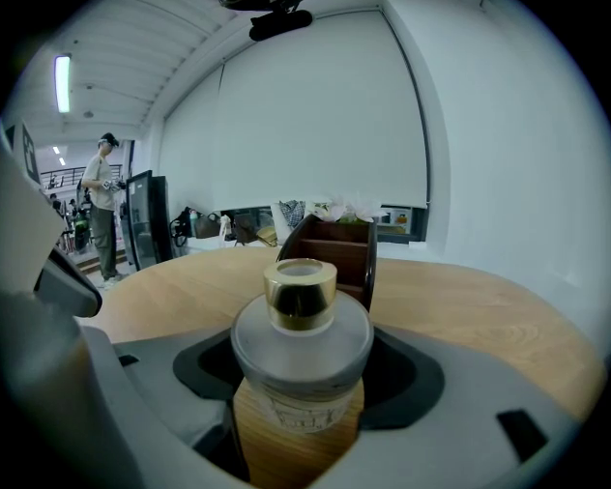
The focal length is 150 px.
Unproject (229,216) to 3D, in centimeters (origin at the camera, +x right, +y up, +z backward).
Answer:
(-69.9, 25.6, -124.8)

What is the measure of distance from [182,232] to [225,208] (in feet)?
2.315

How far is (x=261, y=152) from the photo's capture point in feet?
3.180

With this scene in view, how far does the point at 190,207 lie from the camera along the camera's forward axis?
1436 millimetres

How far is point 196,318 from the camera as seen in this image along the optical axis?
0.153 metres

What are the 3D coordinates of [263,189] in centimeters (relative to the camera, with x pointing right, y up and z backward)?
(-31.1, 40.6, -102.5)

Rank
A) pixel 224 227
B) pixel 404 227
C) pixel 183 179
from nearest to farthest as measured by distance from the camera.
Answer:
pixel 404 227 < pixel 224 227 < pixel 183 179

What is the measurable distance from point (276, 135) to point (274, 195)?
1.464ft

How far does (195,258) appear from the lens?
1.285 ft

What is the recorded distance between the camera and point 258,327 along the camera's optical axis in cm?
7.1

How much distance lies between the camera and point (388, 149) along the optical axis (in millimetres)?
682

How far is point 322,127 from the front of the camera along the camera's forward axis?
0.782m

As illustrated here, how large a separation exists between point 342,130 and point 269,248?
0.828 m

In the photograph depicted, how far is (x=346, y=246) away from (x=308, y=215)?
82 millimetres

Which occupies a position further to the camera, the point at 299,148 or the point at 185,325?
the point at 299,148

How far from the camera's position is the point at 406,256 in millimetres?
617

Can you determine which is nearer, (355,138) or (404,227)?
(355,138)

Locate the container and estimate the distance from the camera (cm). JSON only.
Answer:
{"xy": [304, 355], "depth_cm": 5.9}
